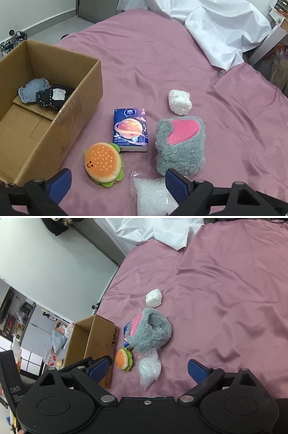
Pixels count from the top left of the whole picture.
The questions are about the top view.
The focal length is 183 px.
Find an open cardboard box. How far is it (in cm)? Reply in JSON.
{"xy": [81, 101], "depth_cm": 22.6}
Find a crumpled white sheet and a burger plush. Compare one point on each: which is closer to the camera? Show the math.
Crumpled white sheet: pixel (201, 10), depth ≈ 52.9 cm
Burger plush: pixel (103, 164), depth ≈ 23.5 cm
Compare the depths: 23.5 < 52.9
Closer: burger plush
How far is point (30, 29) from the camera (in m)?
1.127
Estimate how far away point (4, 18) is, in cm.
89.0
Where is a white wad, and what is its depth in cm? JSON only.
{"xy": [180, 101], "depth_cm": 30.0}
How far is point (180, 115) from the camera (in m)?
0.319
